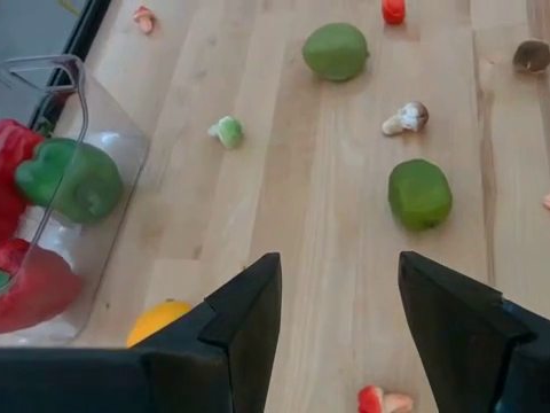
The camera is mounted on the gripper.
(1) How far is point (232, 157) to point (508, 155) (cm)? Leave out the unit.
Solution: 24.6
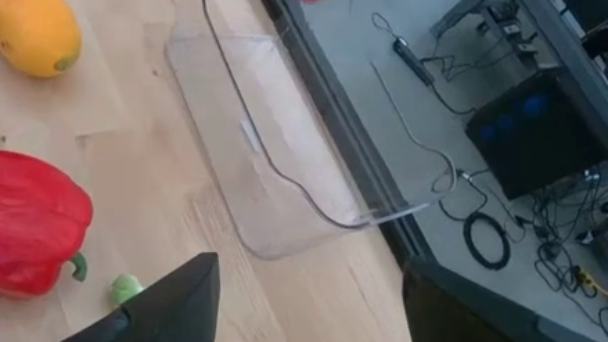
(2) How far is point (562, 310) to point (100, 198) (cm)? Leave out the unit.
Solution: 249.2
